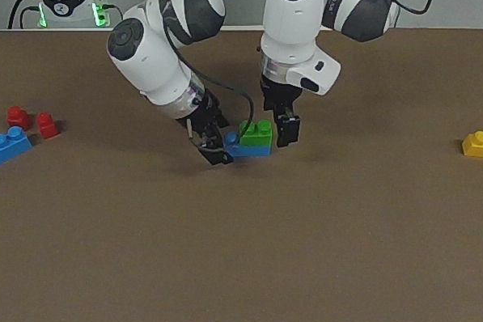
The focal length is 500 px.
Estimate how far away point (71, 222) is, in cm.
94.2
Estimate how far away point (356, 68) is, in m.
1.175
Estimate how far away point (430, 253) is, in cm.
91.0
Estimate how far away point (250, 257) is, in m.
0.905
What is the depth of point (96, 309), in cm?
84.6
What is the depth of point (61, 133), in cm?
105.4
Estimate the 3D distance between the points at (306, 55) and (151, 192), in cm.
41.5
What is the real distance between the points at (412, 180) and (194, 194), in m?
0.437
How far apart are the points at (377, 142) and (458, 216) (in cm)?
21.1
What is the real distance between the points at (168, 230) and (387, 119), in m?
0.532
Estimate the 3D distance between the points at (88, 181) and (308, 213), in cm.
43.9
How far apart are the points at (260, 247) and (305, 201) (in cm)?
13.1
